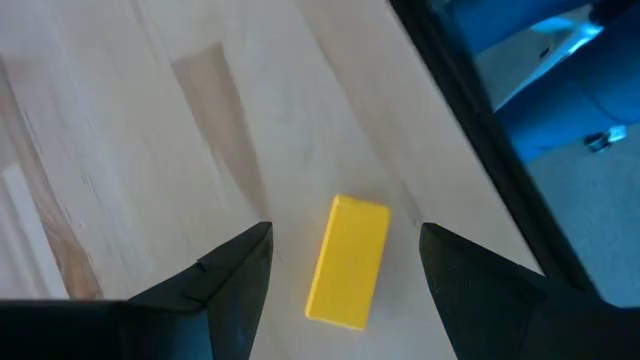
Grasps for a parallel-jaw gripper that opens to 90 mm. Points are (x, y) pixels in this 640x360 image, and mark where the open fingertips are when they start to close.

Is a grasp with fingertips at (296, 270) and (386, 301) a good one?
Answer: Yes

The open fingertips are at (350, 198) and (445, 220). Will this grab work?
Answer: No

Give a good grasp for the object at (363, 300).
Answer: [[299, 246], [396, 271]]

